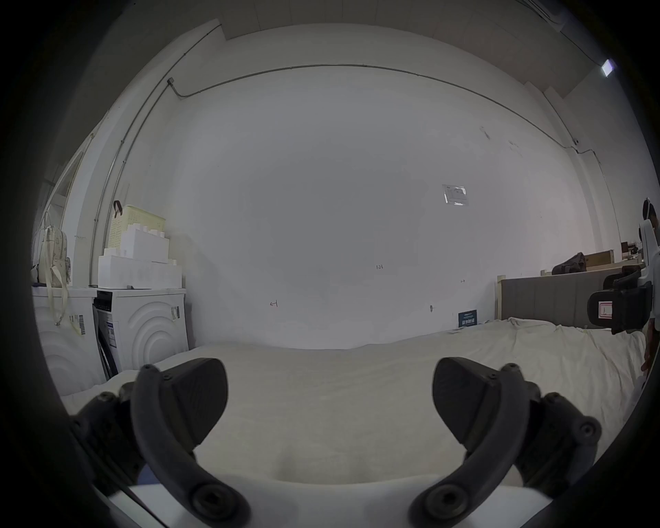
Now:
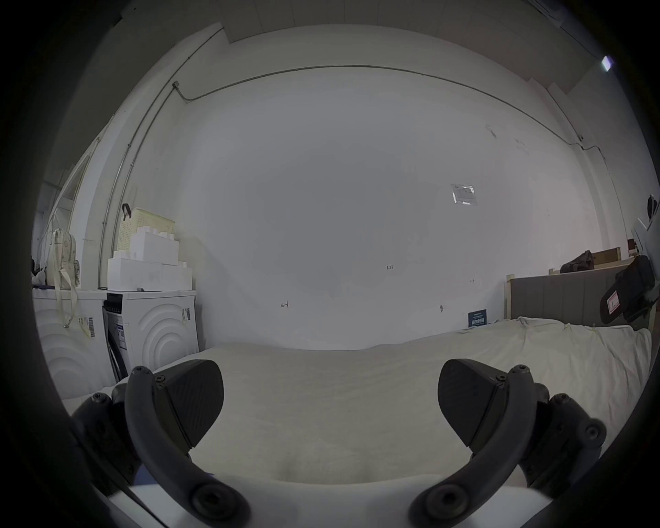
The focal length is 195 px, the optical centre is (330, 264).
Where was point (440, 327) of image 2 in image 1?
[430, 326]
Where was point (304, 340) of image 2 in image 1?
[293, 339]
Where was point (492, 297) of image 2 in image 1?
[483, 298]
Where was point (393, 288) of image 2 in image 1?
[383, 287]
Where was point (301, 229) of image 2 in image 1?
[291, 227]
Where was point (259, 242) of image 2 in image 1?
[249, 240]
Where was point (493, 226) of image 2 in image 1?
[485, 227]
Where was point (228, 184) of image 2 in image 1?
[219, 181]
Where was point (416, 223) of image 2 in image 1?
[407, 223]
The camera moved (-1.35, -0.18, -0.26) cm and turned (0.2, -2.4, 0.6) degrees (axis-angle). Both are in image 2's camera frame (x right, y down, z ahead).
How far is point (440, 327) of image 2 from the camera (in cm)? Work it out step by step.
In image 1: (430, 326)
Lens distortion: too large to triangulate
Depth by eye ≈ 108.8 cm
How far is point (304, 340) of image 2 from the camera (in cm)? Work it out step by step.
In image 1: (293, 339)
Lens distortion: small
Without the rotation = (293, 339) rotated by (-0.2, 2.4, -0.6) degrees = (302, 340)
Shift in x = 302 − 304 = -2 px, too small to triangulate
Depth by eye ≈ 111.1 cm
